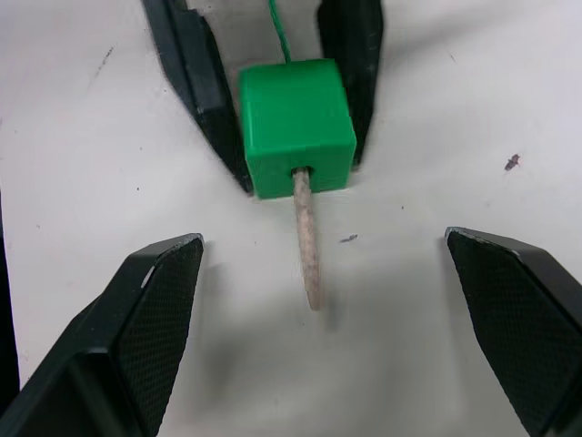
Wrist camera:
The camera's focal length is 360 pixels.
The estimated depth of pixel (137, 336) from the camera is 6.2 cm.
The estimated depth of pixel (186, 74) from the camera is 9.5 cm.
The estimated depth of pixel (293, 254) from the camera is 10.7 cm.
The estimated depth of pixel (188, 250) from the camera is 9.0 cm.
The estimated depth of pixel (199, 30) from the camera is 9.3 cm.
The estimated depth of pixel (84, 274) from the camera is 10.6 cm.
